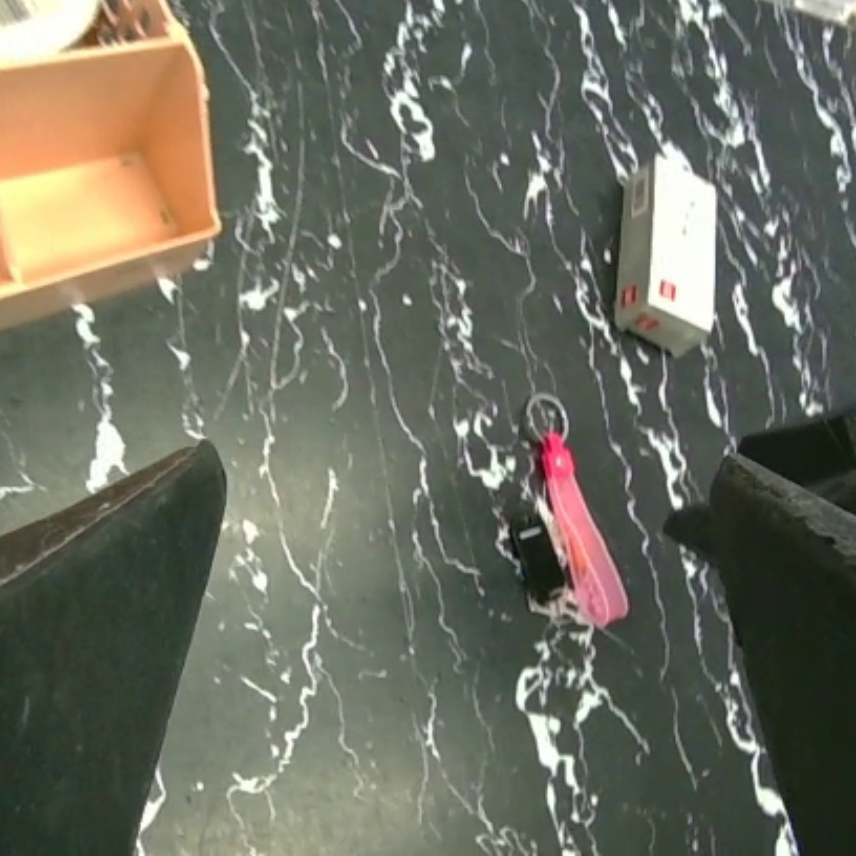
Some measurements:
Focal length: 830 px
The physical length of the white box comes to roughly 12.2 cm.
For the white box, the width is 6.0 cm.
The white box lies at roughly 50.8 cm from the camera.
